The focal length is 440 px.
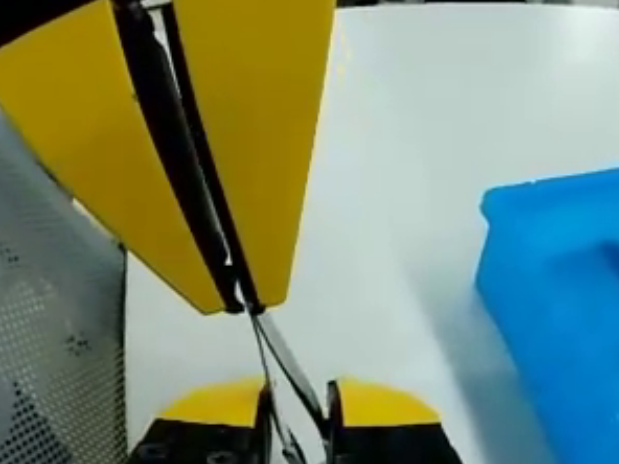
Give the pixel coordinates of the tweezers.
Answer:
[277, 366]

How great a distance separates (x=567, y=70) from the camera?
1.440 ft

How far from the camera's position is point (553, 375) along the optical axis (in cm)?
14.7

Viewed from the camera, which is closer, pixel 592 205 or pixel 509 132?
pixel 592 205

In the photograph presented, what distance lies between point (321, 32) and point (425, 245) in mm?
206

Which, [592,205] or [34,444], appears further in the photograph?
[592,205]

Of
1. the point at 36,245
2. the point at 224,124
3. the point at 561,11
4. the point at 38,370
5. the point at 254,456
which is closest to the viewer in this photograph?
the point at 224,124

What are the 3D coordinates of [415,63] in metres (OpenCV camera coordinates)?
(0.116, -0.179, 0.445)

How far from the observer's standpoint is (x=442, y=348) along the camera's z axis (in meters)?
0.19

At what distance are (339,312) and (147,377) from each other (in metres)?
0.09

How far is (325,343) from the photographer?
0.646 ft

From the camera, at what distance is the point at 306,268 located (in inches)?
9.14

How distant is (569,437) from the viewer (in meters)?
0.13

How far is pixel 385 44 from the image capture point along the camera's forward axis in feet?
1.62

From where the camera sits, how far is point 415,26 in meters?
0.56

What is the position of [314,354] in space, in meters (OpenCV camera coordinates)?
(0.002, 0.055, 0.192)

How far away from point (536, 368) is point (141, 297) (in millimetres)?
189

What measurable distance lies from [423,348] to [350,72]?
0.32 metres
